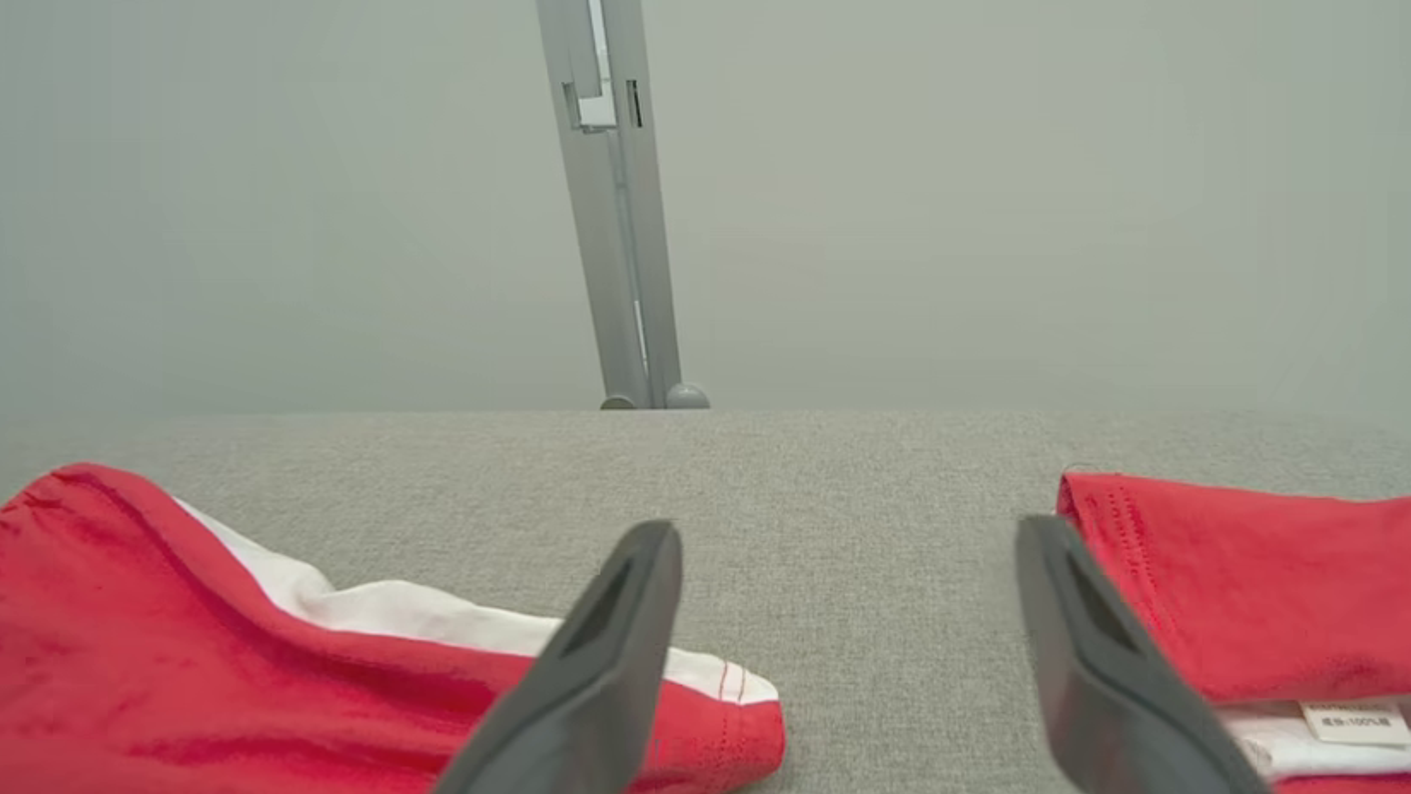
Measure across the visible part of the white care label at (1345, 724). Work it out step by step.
Actual span ≈ 2.8 cm
Opposite edges: (1307, 724), (1406, 724)
Apparent span = 1406 − 1307 = 99 px
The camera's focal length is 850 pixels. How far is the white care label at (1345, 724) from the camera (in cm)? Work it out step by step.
Depth = focal length × actual span / apparent span = 850 × 2.8 / 99 = 24.0 cm
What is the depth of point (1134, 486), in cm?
28.7
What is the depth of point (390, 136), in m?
0.669
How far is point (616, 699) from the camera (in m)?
0.085
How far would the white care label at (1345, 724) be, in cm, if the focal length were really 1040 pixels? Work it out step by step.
Depth = focal length × actual span / apparent span = 1040 × 2.8 / 99 = 29.4 cm
